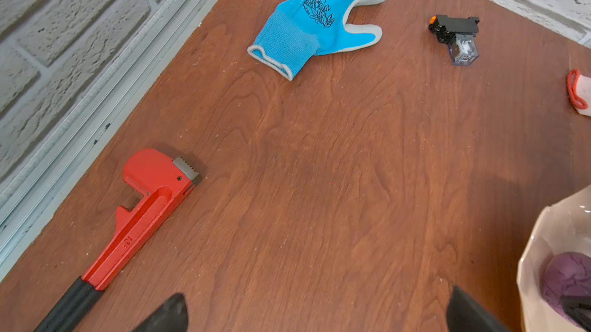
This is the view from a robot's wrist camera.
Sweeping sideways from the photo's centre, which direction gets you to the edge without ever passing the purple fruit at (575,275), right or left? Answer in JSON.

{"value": "left"}

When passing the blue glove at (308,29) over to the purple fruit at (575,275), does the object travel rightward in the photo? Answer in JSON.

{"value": "yes"}

